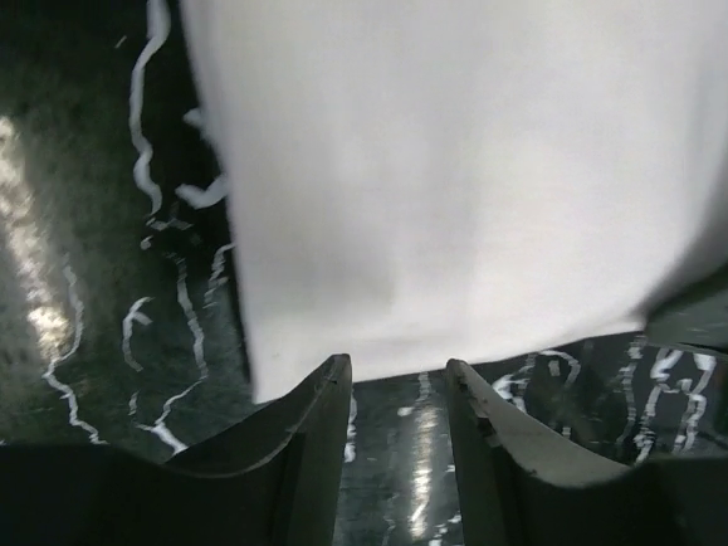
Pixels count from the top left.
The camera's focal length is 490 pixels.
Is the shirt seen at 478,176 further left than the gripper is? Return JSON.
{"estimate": false}
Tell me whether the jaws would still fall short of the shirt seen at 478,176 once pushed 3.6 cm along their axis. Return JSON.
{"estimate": true}
